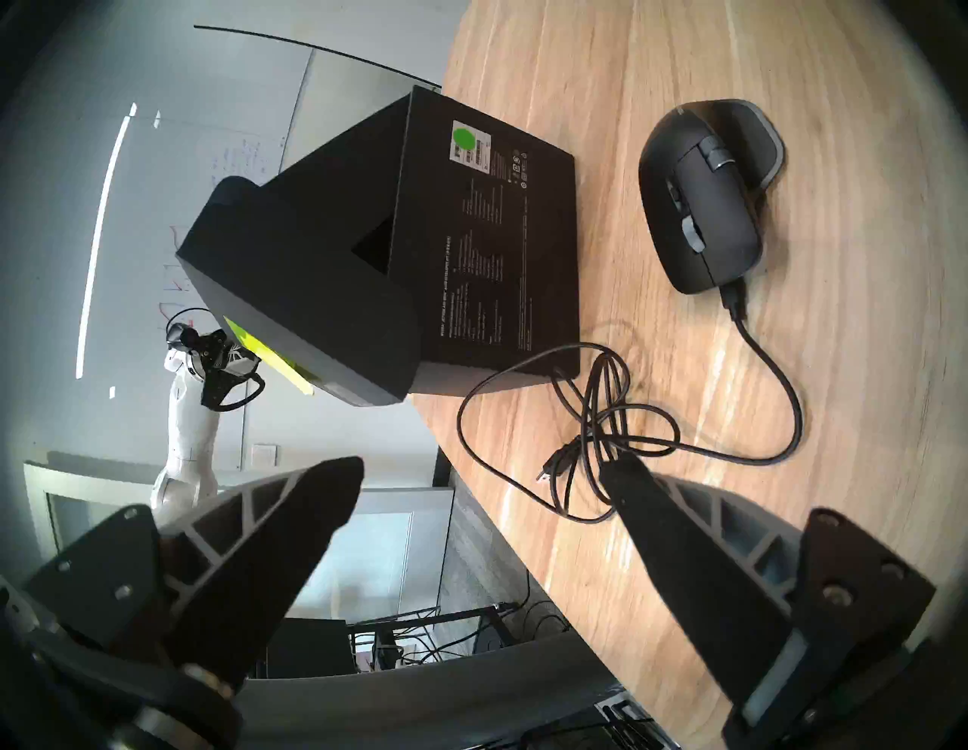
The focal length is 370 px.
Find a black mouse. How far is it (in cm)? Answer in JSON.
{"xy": [711, 154], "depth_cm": 15.6}
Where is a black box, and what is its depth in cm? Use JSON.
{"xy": [408, 259], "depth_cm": 23.6}
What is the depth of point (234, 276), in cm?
19.3
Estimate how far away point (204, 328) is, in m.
1.705
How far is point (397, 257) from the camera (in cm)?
23.3
